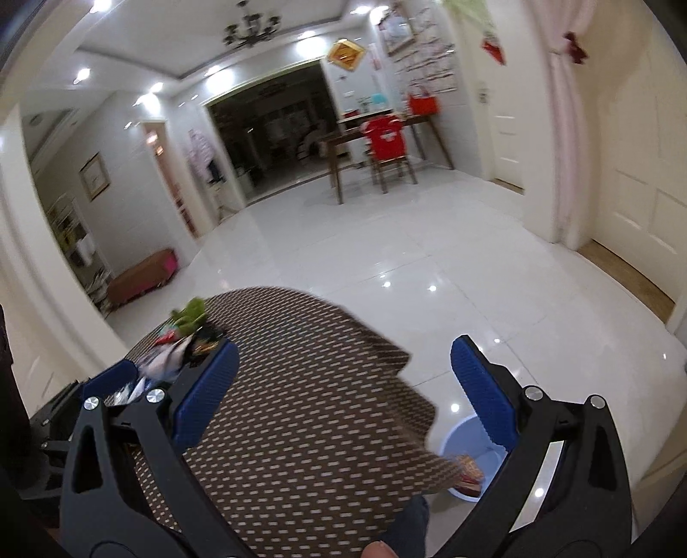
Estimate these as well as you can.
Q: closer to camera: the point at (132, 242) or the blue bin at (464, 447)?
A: Closer: the blue bin at (464, 447)
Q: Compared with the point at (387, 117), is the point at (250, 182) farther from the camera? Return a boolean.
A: True
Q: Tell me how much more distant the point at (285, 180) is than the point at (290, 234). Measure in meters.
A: Approximately 2.13 metres.
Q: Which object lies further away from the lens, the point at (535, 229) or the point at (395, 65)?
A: The point at (395, 65), by depth.
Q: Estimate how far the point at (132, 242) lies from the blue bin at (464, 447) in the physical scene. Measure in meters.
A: The distance is about 3.74 metres.
